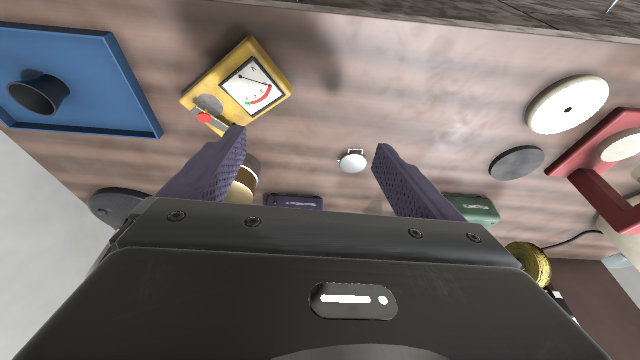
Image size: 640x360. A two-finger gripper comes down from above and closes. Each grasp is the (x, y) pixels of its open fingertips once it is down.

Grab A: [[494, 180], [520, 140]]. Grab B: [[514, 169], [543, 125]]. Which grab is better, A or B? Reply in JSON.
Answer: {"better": "A", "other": "finger_hits_object"}

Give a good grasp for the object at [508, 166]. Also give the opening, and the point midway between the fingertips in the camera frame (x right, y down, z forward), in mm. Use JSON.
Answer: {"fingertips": [[483, 176], [548, 145]], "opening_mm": 90, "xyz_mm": [302, -28, 366]}

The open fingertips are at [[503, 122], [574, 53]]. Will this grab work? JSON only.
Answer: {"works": false, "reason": "slips"}

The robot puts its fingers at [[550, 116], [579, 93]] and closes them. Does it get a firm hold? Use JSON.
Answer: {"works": false, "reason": "too_narrow"}

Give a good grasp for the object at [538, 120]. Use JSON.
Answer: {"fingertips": [[522, 130], [607, 71]]}

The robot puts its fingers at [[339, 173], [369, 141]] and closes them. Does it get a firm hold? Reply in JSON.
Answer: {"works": true}

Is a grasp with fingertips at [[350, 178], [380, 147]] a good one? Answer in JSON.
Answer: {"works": false, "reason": "slips"}

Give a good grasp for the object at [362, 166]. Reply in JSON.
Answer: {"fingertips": [[329, 162], [373, 156]]}

